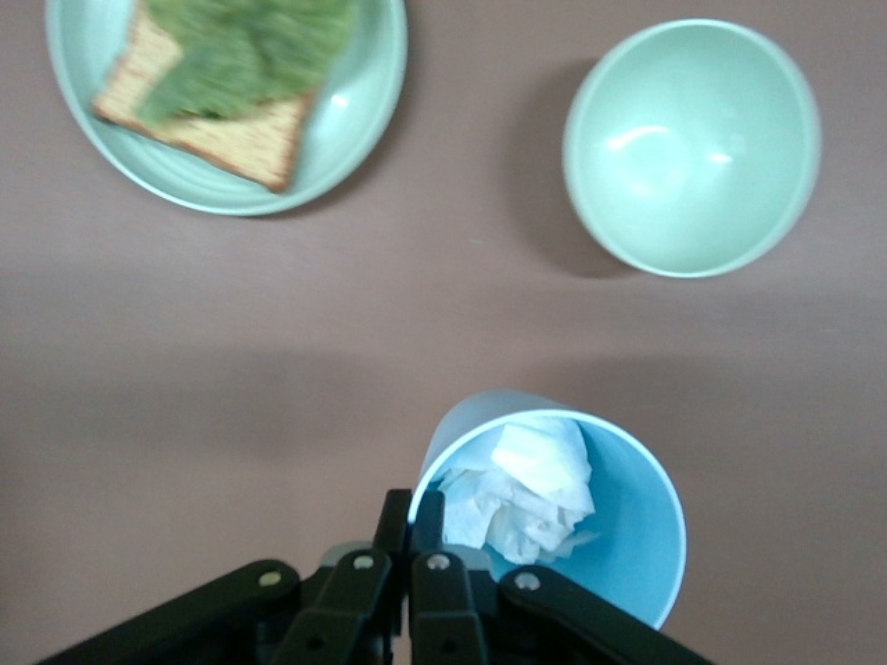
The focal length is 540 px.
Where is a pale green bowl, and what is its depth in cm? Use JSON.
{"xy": [695, 139], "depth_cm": 32.5}
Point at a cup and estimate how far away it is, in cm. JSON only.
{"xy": [632, 564], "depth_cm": 16.4}
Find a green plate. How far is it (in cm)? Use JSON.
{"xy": [355, 104], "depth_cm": 32.4}
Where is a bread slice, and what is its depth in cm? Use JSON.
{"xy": [257, 146], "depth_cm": 31.1}
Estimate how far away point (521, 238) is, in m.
0.347
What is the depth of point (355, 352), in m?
0.355
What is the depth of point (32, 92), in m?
0.329
